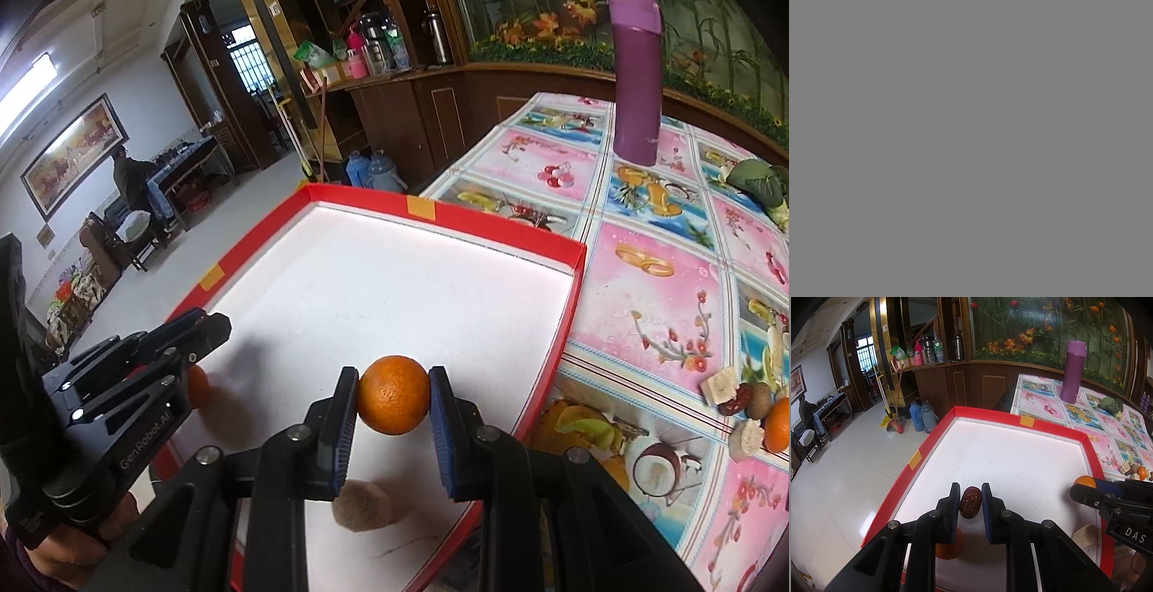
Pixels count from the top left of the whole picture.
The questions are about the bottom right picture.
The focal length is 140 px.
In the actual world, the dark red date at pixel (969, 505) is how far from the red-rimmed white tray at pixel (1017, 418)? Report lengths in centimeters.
17.6 cm

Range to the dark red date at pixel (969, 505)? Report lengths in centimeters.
10.7 cm

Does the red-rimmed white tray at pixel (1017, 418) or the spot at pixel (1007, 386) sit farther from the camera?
the spot at pixel (1007, 386)

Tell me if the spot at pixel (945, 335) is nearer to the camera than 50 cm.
no

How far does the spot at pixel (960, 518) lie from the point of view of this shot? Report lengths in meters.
0.132 m

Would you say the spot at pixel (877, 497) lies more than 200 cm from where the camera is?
no

